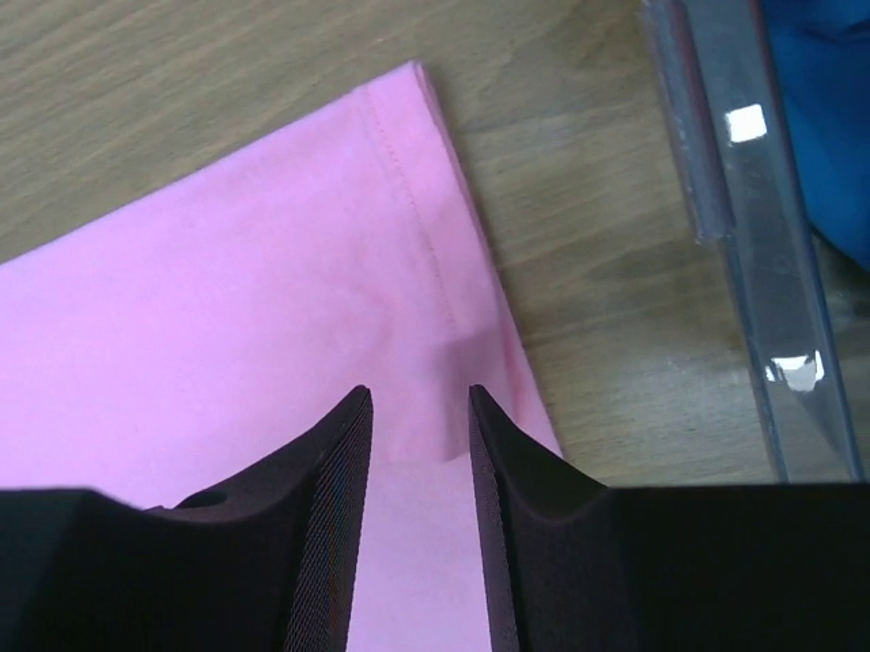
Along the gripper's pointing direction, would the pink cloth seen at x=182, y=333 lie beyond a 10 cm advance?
no
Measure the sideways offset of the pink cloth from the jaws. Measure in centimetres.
left 9.6 cm
